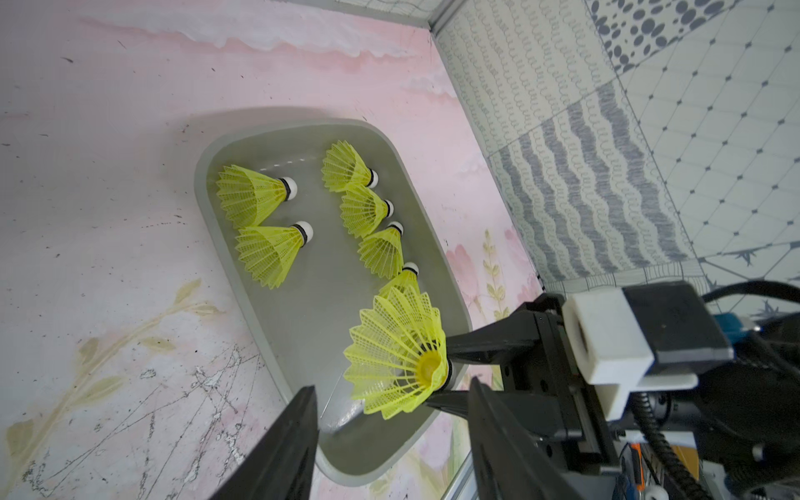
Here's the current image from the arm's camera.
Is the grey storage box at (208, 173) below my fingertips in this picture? No.
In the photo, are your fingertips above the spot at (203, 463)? Yes.
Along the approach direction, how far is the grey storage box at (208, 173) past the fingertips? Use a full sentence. The remaining forward travel before the fingers are even with the grey storage box at (208, 173) is 18.8 centimetres.
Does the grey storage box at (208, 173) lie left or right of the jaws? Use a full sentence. The grey storage box at (208, 173) lies to the gripper's left.
